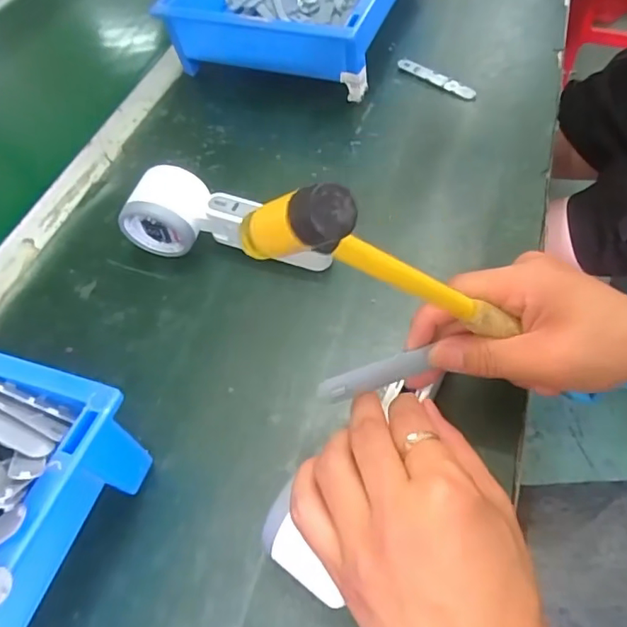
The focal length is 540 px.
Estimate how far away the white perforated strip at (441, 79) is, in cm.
57.3
